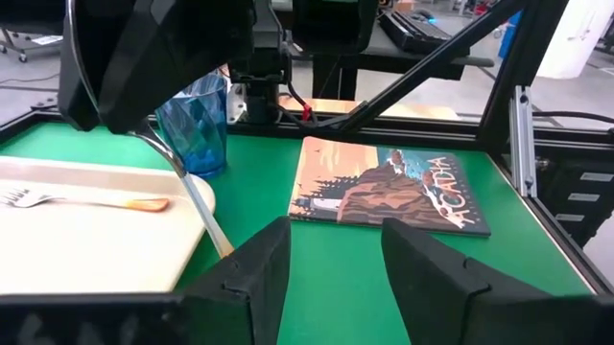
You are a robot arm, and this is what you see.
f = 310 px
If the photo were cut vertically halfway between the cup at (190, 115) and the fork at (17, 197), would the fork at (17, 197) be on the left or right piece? left
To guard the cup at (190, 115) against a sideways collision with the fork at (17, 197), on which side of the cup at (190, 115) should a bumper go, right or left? left
